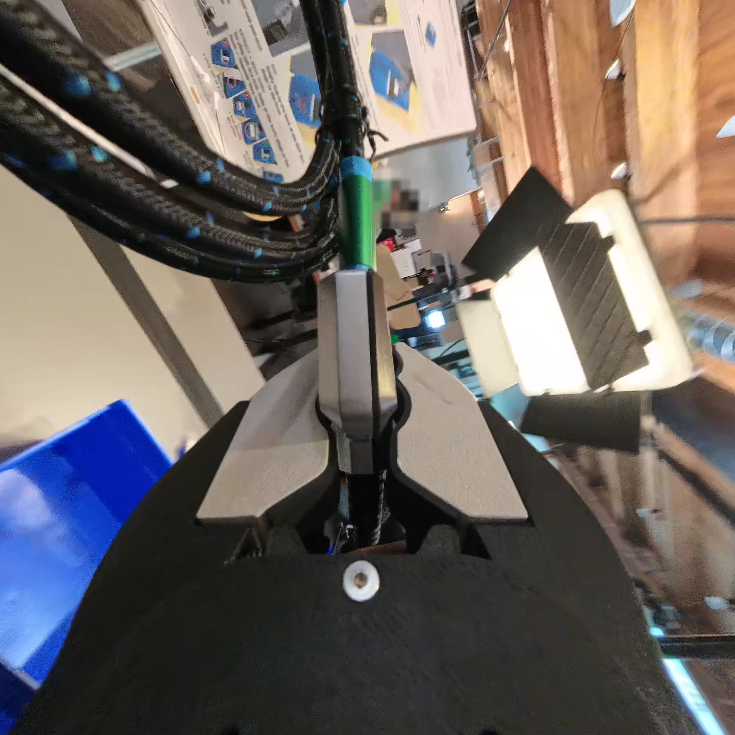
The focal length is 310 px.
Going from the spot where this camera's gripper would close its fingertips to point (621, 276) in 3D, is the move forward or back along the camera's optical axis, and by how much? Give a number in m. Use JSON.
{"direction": "forward", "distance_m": 0.160}

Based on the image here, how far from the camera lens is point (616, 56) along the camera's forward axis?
2.963 m

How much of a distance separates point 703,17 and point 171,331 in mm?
3853

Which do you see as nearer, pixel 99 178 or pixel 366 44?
pixel 99 178

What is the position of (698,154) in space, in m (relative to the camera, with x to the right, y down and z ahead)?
(2.573, -1.653, 2.398)

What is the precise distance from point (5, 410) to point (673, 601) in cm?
699.7

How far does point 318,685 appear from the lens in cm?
4.0

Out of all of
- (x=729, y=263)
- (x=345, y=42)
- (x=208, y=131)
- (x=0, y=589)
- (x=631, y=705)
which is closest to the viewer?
(x=631, y=705)

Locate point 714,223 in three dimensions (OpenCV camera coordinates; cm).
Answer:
(273.1, -113.0, 242.4)

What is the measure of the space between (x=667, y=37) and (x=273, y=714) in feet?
12.732

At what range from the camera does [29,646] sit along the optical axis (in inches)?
9.85

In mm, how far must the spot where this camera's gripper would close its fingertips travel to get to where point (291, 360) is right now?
2413

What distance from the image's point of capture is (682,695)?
12.541 feet

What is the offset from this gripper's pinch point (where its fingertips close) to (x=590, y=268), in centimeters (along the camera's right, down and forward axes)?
(22.3, -9.0, 16.1)

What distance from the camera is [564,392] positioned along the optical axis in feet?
1.451

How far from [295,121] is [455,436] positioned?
0.512 meters

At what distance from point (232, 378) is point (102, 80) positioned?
0.564 meters

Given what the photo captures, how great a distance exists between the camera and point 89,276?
377 mm

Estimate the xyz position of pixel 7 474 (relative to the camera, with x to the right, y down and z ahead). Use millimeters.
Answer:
(-312, 93, 267)

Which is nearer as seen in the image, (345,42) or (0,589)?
(345,42)

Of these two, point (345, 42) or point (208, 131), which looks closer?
point (345, 42)

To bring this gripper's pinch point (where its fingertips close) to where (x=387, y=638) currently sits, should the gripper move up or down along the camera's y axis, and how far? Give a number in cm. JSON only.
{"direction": "down", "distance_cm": 4.7}

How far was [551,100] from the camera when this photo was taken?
4.224 m

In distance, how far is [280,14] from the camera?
388 mm

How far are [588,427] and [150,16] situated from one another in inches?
28.57

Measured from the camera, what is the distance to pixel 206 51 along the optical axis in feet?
1.303

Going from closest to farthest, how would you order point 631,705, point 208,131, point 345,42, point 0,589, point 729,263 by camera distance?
1. point 631,705
2. point 345,42
3. point 0,589
4. point 208,131
5. point 729,263
